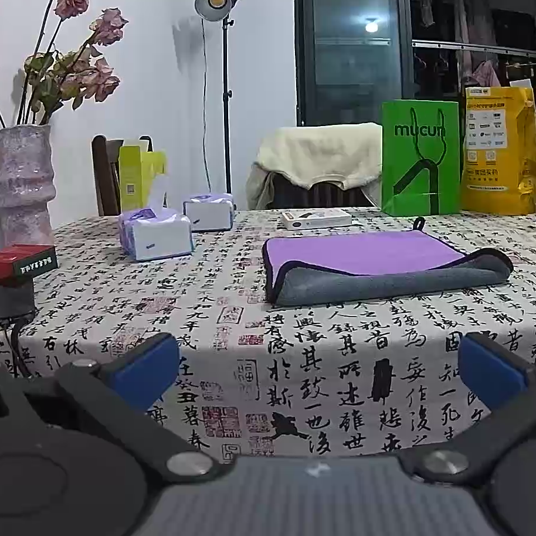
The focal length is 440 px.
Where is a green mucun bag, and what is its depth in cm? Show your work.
Pixel: (421, 172)
Edges: (382, 158), (460, 158)
Size in pixels = 460 - 382 = 78 px
Real size ≈ 18.5 cm
Distance from the camera = focal length × real size / size in pixels = 440 × 18.5 / 78 = 104.4 cm
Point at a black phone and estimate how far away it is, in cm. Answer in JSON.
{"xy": [7, 302], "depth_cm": 41.5}
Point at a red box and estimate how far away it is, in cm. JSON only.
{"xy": [17, 259], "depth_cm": 51.9}
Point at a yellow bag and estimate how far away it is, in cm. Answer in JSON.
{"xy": [499, 159], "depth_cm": 96.7}
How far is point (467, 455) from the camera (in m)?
0.06
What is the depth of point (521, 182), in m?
0.96
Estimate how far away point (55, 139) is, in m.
0.94
